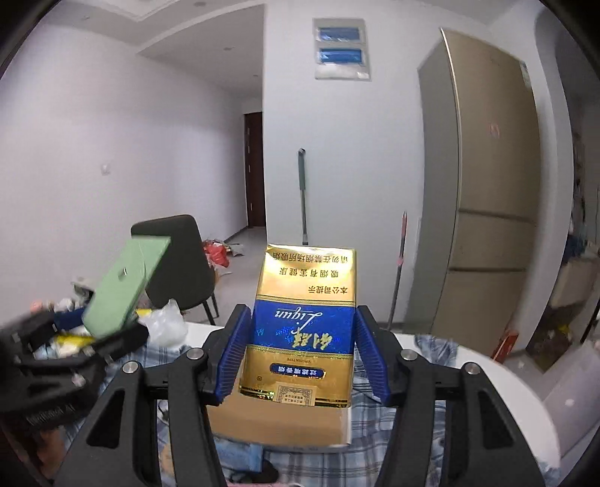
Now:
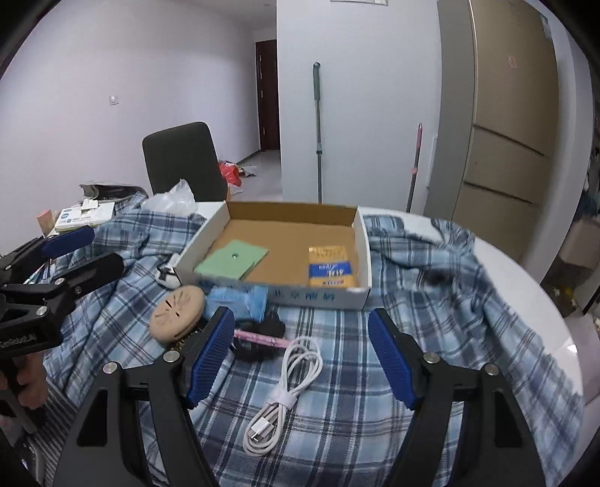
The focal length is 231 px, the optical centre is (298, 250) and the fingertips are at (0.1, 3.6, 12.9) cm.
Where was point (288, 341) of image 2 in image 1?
[281, 483]
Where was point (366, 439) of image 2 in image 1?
out of view
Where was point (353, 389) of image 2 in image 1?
out of view
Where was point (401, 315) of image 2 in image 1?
[377, 456]
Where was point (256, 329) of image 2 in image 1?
[254, 479]
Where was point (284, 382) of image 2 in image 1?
out of view
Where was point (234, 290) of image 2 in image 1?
[233, 446]
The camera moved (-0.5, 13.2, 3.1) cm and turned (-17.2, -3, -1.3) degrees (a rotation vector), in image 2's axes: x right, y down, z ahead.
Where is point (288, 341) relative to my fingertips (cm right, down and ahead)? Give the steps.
In image 1: (281, 483)
Lens distortion: too large to triangulate
Depth by eye ~ 21.4 cm
Right of the camera ~ -1.0 cm
Down from the camera ~ 9.0 cm
Offset = (right, down, depth) - fingertips = (-1.0, 9.0, 21.4) - (0.1, 3.6, 12.9) = (-1.1, 5.4, 8.5) cm
Is that point where the fingertips would close? no
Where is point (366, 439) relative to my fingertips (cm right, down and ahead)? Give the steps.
In image 1: out of view, so can't triangulate
Depth by eye ~ 13.9 cm
Right of the camera ~ 5.7 cm
Down from the camera ~ 16.1 cm
Offset = (right, down, depth) - fingertips = (5.7, 16.1, 13.9) - (0.1, 3.6, 12.9) = (5.6, 12.5, 1.0) cm
Is that point where the fingertips would close? no
